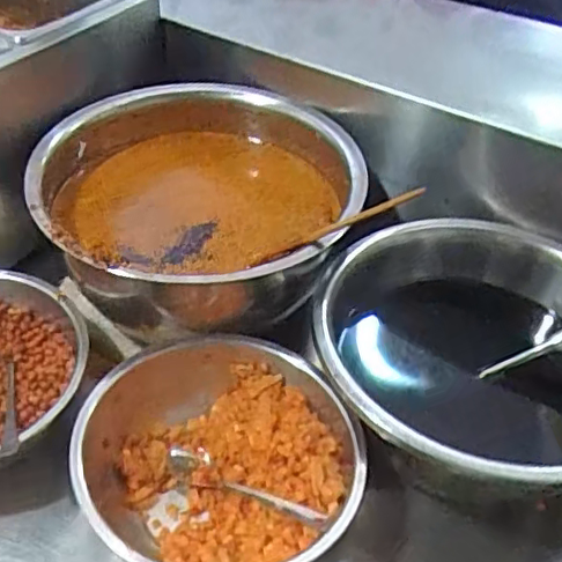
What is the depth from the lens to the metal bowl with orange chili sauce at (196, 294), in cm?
67.4
